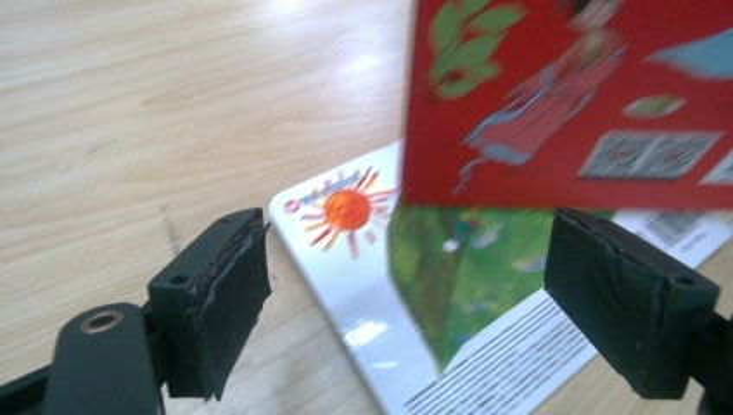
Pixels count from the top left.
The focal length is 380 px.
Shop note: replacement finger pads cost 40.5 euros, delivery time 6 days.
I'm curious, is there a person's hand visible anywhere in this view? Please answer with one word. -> No
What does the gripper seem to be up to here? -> It seems to be handling or picking up books on a table.
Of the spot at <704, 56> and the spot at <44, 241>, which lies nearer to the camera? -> The spot at <704, 56>
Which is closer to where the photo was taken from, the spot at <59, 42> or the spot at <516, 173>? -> The spot at <516, 173>
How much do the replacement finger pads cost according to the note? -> The replacement finger pads cost 40.5 euros.
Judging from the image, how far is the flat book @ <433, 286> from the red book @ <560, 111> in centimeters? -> 8.3 centimeters
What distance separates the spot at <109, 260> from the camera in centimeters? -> 16.1 centimeters
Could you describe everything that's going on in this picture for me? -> A white book or booklet with an orange sun logo and a green picture lies on a pale wooden surface, and a red book with illustrations partly covers it. Two black gripper jaws reach in from the left and right sides. The view is rather blurry.
